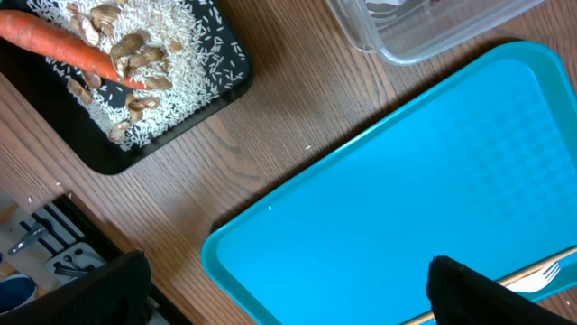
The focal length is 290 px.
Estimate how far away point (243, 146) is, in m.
0.307
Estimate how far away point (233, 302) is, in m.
0.385
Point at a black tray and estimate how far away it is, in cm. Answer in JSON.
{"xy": [24, 68], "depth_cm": 27.3}
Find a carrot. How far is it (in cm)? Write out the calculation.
Pixel: (32, 34)
Endpoints: (54, 58), (64, 30)
Apparent span = √((64 - 54)² + (58 - 30)²) = 30 px
Actual span ≈ 2.7 cm
Distance = focal length × actual span / apparent span = 290 × 2.7 / 30 = 26.1 cm
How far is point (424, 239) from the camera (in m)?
0.342
